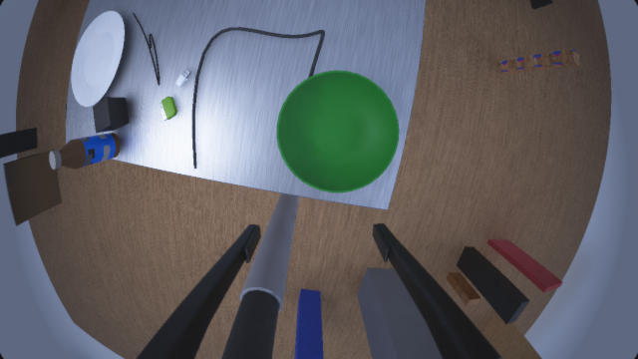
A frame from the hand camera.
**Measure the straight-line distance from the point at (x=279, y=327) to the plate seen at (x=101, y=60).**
207.9 cm

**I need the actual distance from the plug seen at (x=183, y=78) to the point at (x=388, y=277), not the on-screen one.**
154.7 cm

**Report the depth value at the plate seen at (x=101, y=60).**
27.6 cm

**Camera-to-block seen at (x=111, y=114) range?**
27.1 cm

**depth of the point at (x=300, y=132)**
33.2 cm

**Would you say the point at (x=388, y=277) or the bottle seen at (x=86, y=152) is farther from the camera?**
The point at (x=388, y=277)

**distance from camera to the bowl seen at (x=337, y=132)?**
33.9 cm

